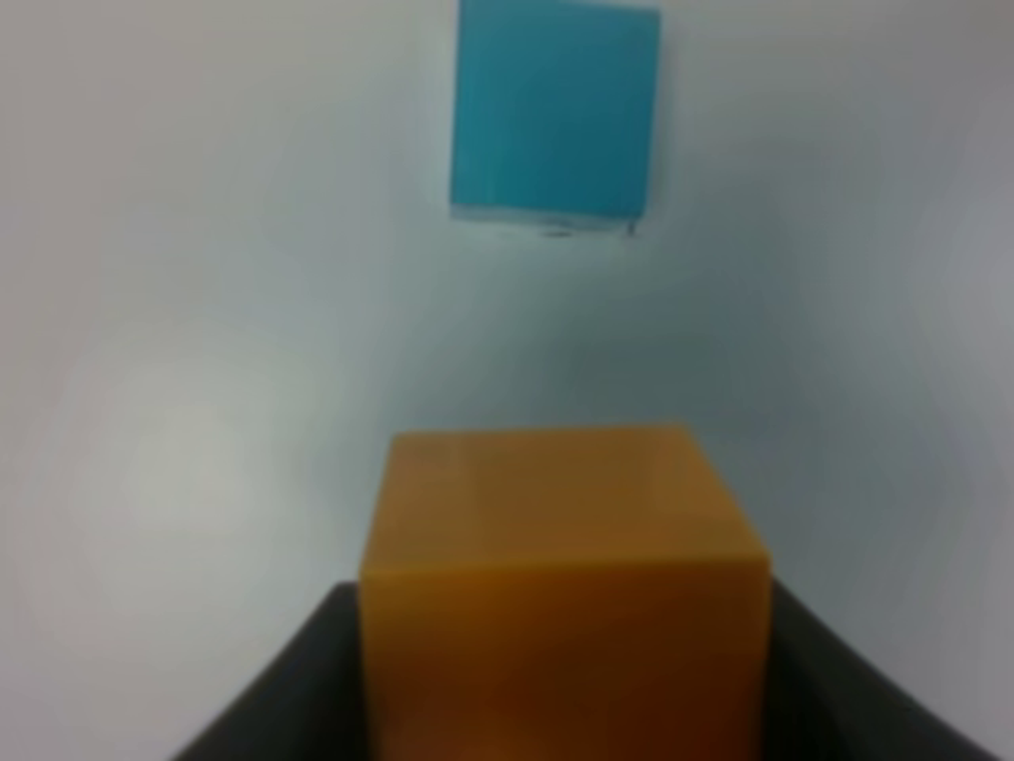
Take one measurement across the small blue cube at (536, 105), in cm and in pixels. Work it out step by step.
Actual size ≈ 4.0 cm
Opposite edges: (457, 99), (651, 115)
Apparent size = sqrt((651 - 457)^2 + (115 - 99)^2) = 195 px
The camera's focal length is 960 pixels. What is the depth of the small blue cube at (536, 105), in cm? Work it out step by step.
Distance = focal length * actual size / apparent size = 960 * 4.0 / 195 = 19.7 cm
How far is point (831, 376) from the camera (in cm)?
24.5
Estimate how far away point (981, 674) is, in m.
0.091
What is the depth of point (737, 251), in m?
0.241
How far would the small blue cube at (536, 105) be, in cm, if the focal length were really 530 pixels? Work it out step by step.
Distance = focal length * actual size / apparent size = 530 * 4.0 / 195 = 10.9 cm
